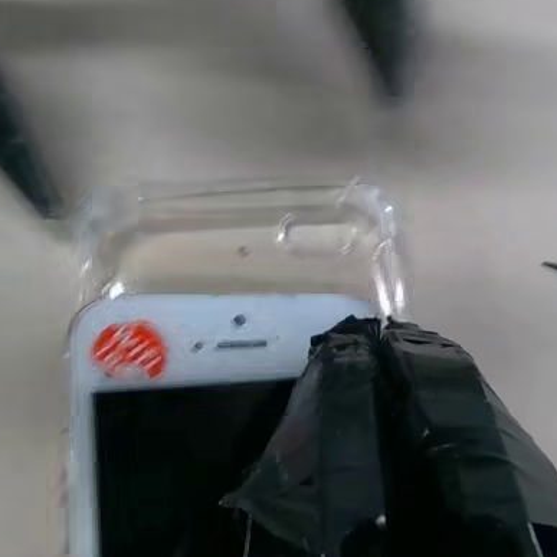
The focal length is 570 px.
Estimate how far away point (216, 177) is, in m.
0.11
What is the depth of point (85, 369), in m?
0.09
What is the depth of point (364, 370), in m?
0.08
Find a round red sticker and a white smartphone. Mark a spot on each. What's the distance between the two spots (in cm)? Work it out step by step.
Round red sticker: at (128, 347), depth: about 8.7 cm
White smartphone: at (180, 379), depth: about 8.9 cm
Difference across the image: about 0.9 cm
Depth difference = 8.9 - 8.7 = 0.2 cm
Straight-line distance = sqrt(difference across the image^2 + depth difference^2) = sqrt(0.9^2 + 0.2^2) = 0.9 cm
